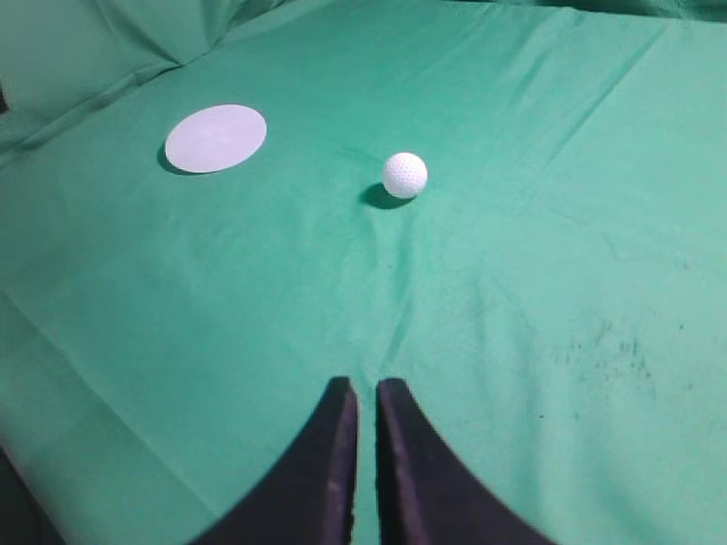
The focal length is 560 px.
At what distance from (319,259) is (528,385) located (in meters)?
0.202

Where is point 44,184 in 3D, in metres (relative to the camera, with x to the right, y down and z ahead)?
(-0.380, -0.080, 0.666)

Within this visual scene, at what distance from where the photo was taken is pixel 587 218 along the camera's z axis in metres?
0.430

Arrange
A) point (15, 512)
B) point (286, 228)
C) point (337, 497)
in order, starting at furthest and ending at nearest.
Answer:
point (286, 228) > point (15, 512) > point (337, 497)

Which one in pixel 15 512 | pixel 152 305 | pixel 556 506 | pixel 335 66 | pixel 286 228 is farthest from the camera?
pixel 335 66

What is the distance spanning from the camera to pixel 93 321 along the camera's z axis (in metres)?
0.470

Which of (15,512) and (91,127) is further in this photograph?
(91,127)

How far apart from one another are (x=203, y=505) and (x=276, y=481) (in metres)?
0.294

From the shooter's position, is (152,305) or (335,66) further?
(335,66)

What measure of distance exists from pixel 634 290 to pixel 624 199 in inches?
3.61

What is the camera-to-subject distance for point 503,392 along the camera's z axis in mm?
344

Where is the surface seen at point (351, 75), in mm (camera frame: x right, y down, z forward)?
(-18, -222, 702)

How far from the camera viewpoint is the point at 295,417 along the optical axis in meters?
0.362

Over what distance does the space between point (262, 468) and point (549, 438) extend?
6.68 inches

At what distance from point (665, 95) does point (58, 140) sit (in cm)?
71.7

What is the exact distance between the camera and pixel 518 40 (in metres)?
0.654

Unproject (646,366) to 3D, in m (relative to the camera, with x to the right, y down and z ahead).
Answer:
(0.166, 0.067, 0.333)

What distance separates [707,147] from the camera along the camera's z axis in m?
0.451

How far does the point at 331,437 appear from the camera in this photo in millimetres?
89

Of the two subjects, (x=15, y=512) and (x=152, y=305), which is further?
(x=152, y=305)

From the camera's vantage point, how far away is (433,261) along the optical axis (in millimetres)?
436

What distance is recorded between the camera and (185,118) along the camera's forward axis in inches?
27.02

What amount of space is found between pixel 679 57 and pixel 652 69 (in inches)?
1.23
